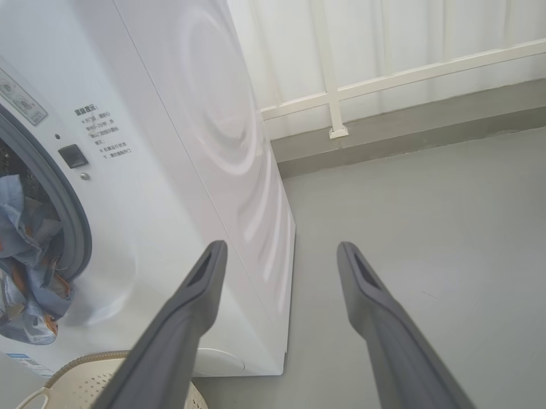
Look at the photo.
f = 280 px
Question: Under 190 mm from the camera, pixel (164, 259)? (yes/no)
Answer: no

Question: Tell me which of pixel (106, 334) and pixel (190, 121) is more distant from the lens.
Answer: pixel (106, 334)

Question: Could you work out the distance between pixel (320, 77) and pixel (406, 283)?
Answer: 863 mm

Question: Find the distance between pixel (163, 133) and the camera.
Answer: 273 mm

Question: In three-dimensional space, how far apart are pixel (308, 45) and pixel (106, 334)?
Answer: 1096 mm

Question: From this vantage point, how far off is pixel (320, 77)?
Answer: 1125 mm

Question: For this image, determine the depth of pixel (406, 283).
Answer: 578 mm

